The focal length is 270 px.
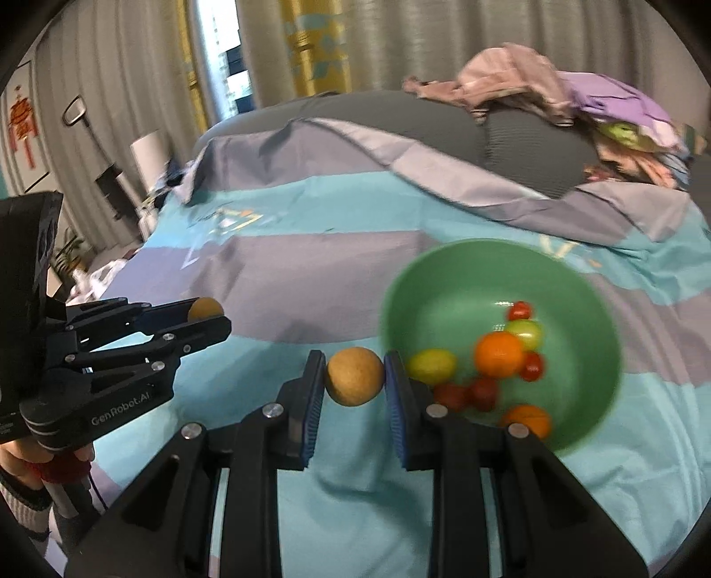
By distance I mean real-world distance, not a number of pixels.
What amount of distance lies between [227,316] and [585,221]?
0.583 metres

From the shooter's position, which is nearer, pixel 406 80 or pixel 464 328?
pixel 464 328

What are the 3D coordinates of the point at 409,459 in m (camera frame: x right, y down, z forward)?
(0.014, 0.045, 0.062)

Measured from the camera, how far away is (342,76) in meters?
0.786

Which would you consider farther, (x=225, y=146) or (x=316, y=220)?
(x=225, y=146)

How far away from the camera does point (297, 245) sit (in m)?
0.371

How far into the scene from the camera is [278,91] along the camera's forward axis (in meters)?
0.828

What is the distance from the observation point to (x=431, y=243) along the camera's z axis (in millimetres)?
329

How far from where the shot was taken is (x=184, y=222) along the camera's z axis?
0.526m

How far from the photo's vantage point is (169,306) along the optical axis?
0.155 metres

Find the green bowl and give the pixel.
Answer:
(591, 400)

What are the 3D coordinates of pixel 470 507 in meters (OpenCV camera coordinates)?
(0.023, 0.044, 0.039)

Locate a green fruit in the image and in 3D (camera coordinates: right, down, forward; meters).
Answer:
(527, 333), at (0.156, 0.039, 0.214)

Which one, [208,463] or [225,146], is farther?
[225,146]

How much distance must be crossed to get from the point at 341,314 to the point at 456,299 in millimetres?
121

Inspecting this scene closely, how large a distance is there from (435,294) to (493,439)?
0.670 ft

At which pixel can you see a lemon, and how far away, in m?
(432, 366), 0.207 m

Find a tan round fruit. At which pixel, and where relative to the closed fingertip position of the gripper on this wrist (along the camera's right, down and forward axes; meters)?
[354, 375], offset (-0.002, -0.002, -0.021)

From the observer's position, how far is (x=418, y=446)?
0.065 metres

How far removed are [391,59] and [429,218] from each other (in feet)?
2.438

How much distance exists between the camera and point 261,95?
809mm
